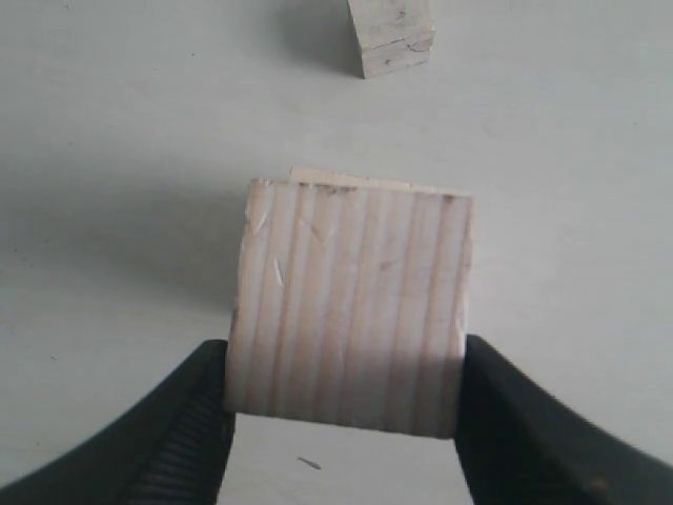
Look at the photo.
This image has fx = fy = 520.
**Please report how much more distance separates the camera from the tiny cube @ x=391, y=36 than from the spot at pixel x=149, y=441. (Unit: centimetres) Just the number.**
19.1

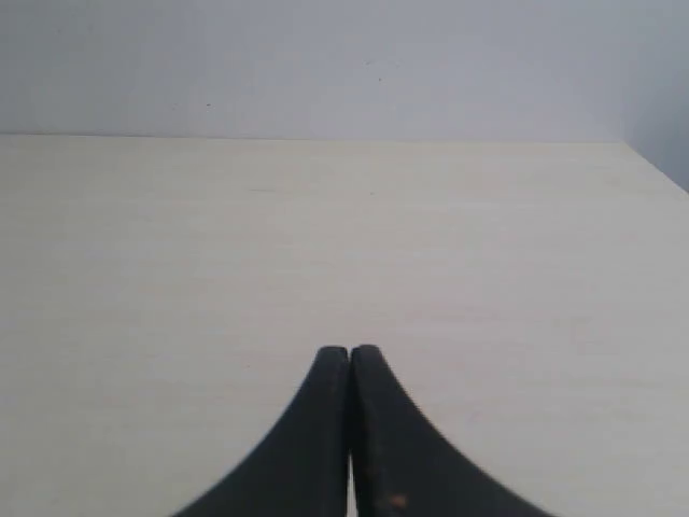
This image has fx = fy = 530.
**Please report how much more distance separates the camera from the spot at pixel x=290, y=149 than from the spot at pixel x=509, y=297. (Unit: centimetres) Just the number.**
21.1

